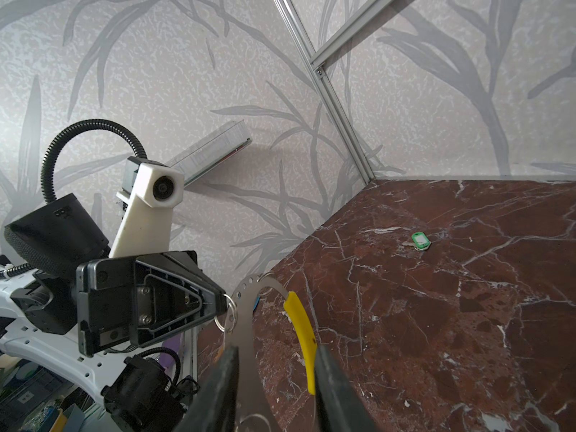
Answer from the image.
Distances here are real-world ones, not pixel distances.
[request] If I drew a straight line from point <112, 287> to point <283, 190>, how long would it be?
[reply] Approx. 25.4 inches.
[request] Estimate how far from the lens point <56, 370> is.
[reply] Approx. 14.0 inches.
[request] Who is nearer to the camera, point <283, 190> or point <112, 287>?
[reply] Point <112, 287>.
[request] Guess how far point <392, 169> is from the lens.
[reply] Approx. 30.8 inches.
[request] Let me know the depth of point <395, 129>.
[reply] Approx. 26.9 inches.
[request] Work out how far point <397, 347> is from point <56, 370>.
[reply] Approx. 20.4 inches.
